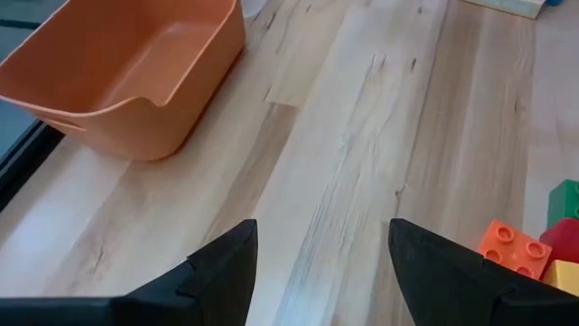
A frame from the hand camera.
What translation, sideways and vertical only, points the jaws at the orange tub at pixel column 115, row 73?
The offset is 7.9 inches left and 1.9 inches up.
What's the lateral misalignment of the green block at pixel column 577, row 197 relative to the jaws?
Probably 6.2 inches right.
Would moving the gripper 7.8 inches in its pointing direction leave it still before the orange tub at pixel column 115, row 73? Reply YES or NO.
YES
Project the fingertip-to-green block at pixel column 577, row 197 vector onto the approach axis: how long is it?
Close to 2.9 inches.
